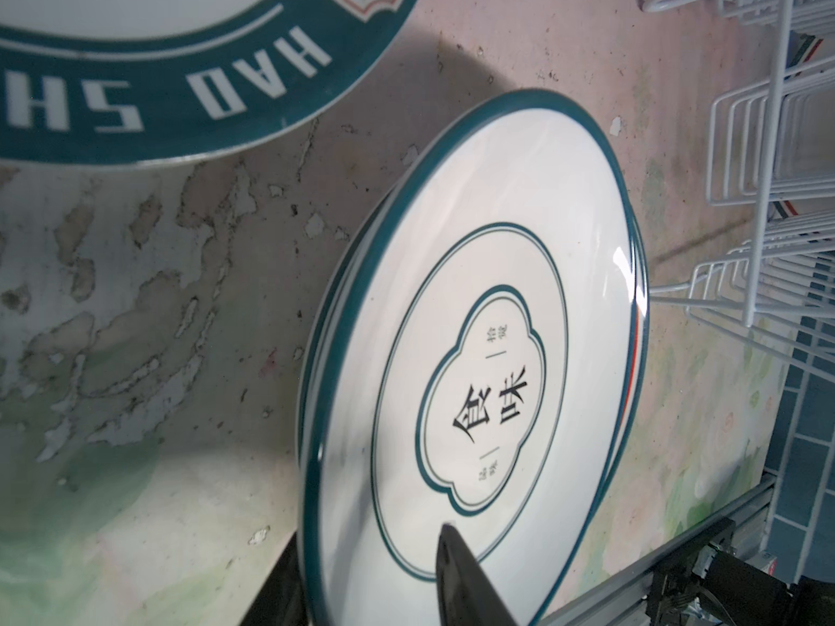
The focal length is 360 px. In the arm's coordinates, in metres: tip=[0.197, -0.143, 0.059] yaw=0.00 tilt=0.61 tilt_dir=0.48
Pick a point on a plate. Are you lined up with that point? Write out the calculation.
Plate: pixel (71, 73)
Where the gripper would land if it went straight down: (358, 529)
Offset right in the image ≈ -0.050 m
Offset up in the image ≈ 0.099 m
Image right, in the arm's axes = (cos(yaw), sin(yaw)) = (cos(0.00), sin(0.00)) = (1.000, 0.000)
Image up, in the arm's axes = (-sin(yaw), cos(yaw)) = (0.000, 1.000)
Move = offset right × image right + offset up × image up = -0.050 × (1.000, 0.000) + 0.099 × (0.000, 1.000) = (-0.050, 0.099) m
New position = tip + move = (0.197, -0.143) + (-0.050, 0.099) = (0.147, -0.044) m
Length of the move = √((-0.050)² + 0.099²) = 0.111 m
Lined up (within 0.02 m)? 0.111 ≥ 0.02, so no
